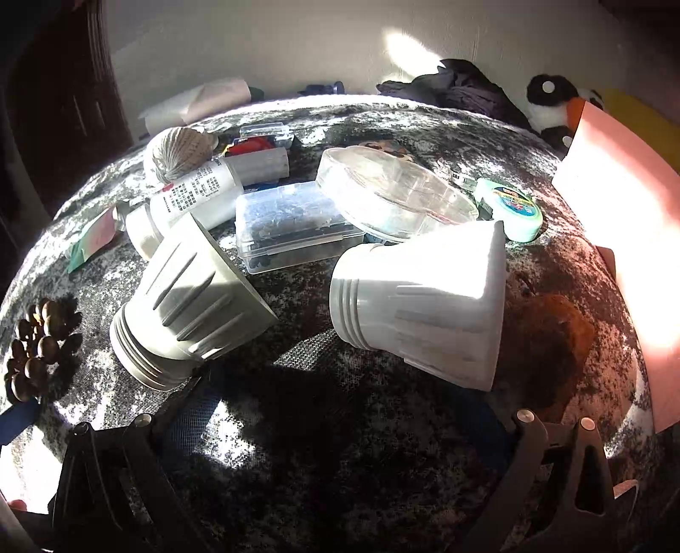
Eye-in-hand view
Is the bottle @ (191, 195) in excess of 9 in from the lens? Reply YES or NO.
NO

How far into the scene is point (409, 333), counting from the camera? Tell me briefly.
About 2.8 in from the camera.

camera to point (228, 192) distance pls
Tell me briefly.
Approximately 5.6 in.

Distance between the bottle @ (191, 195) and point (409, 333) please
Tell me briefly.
5.6 in or so.

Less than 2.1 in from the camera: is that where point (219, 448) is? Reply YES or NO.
NO

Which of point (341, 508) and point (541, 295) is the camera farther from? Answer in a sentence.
The more distant is point (541, 295).

